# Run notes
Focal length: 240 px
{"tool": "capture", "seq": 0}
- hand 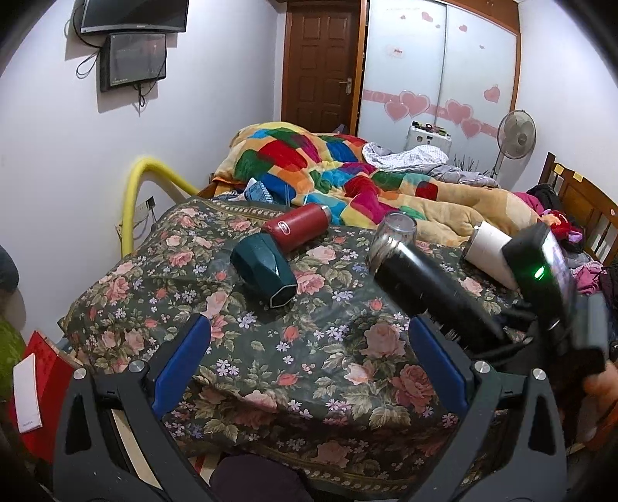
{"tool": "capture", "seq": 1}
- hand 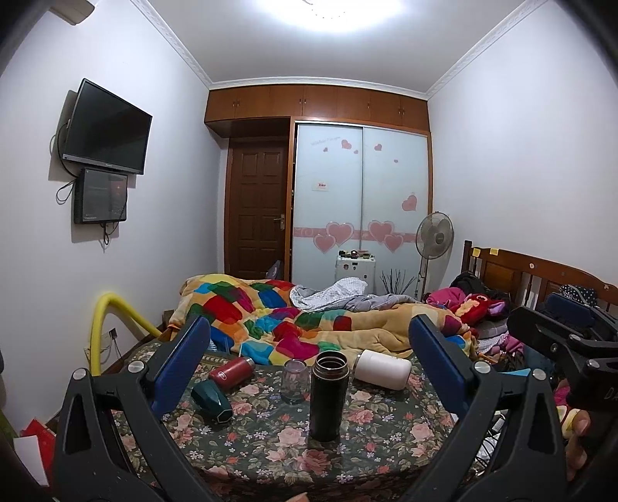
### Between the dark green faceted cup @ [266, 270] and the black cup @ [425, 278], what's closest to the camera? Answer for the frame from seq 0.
The black cup, it seems.

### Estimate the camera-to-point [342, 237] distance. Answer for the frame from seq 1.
Looks like 2.422 m.

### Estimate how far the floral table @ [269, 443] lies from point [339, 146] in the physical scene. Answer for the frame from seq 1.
About 2.467 m.

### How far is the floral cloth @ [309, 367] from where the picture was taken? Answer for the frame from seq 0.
It's about 0.250 m away.

